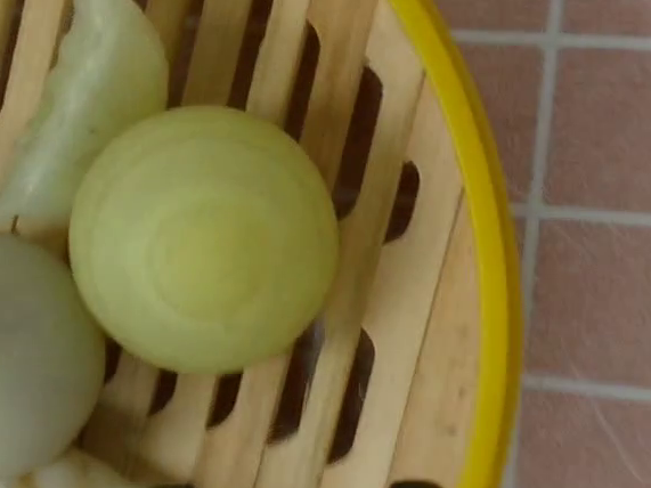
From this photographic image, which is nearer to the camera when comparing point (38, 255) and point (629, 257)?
point (38, 255)

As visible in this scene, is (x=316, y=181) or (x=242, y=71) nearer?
(x=316, y=181)

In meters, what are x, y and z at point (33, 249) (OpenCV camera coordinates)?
(-0.063, 0.001, 0.219)

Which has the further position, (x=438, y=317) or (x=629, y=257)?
(x=629, y=257)

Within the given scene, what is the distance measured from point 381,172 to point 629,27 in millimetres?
70

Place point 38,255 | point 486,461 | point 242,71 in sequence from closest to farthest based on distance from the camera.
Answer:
point 486,461 → point 38,255 → point 242,71

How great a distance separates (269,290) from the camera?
200mm

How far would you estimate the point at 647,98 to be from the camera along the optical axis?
0.816 ft

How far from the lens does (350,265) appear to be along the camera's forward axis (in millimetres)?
229

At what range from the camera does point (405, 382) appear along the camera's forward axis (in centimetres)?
22.4

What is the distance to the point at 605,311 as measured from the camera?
9.80 inches

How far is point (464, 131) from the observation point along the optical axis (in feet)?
0.64

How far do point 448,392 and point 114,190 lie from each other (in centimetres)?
8.2

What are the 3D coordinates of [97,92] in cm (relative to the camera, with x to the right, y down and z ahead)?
(-4.8, -3.2, 21.5)

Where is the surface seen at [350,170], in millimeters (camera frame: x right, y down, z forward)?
(6, -17, 238)

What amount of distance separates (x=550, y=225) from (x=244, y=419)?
0.283 ft

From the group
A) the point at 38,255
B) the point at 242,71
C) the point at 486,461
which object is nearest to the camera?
the point at 486,461

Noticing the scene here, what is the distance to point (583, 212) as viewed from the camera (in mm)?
250

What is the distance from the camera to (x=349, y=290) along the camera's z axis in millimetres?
229

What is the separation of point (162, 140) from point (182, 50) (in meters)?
0.04

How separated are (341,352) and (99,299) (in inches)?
2.24

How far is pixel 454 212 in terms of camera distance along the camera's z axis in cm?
22.2

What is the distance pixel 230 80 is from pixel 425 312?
0.07m
